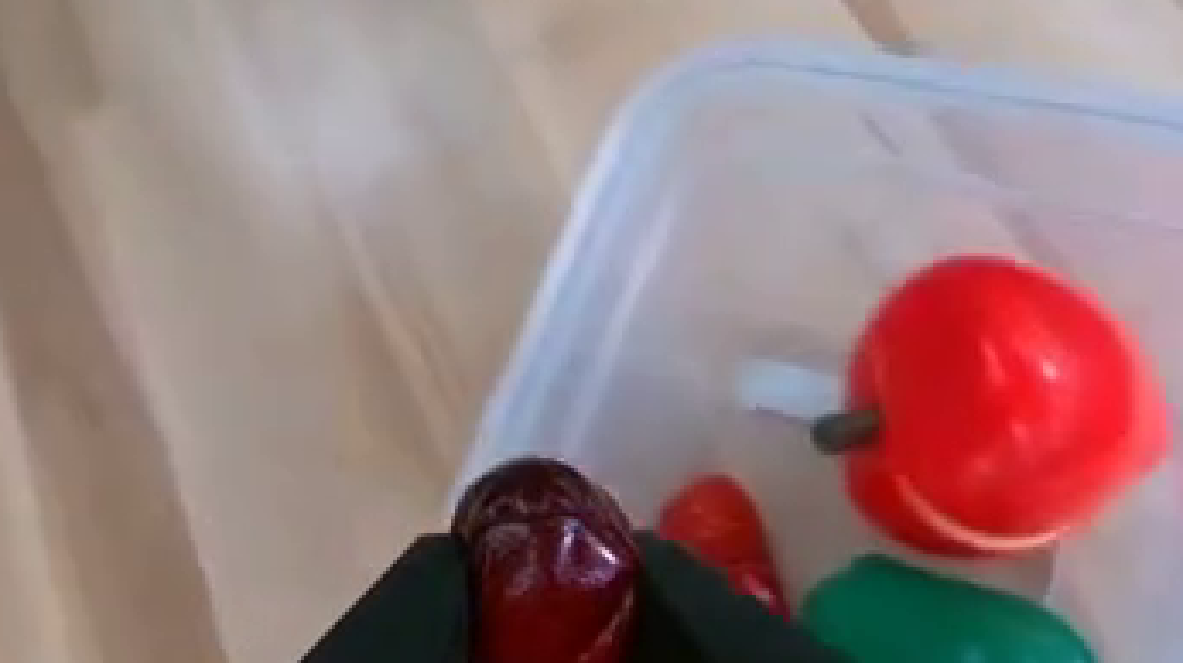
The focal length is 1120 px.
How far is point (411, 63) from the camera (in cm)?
34.3
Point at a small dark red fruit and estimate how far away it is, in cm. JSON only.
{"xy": [538, 524], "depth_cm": 9.9}
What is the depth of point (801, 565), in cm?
25.6
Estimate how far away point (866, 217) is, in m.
0.281
